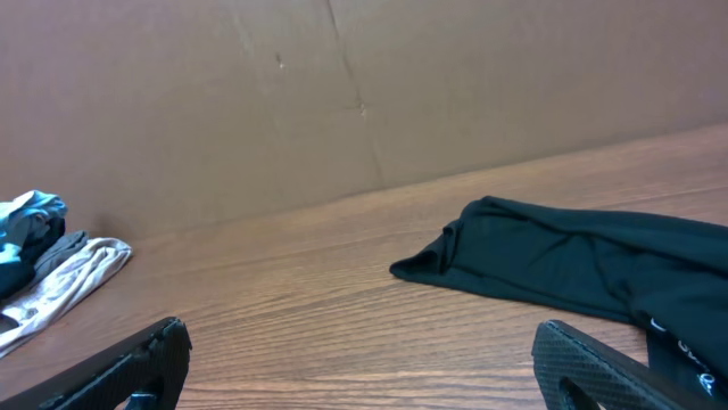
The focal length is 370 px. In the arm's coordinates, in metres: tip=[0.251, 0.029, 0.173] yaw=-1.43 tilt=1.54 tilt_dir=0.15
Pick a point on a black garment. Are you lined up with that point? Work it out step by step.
Black garment: at (626, 267)
Spot straight below the gripper: below the image
Error right in the image ≈ 0.183 m
Error up in the image ≈ 0.183 m
Image right, in the arm's axes = (cos(yaw), sin(yaw)) = (cos(-1.43), sin(-1.43)) = (0.140, -0.990)
Image up, in the arm's axes = (-sin(yaw), cos(yaw)) = (0.990, 0.140)
Move = error right * image right + error up * image up = 0.183 * (0.140, -0.990) + 0.183 * (0.990, 0.140) = (0.207, -0.156) m
New position = tip + move = (0.251, 0.029) + (0.207, -0.156) = (0.458, -0.127) m
Length of the move = sqrt(0.207^2 + (-0.156)^2) = 0.259 m
Lined up (within 0.02 m)? 0.259 >= 0.02, so no
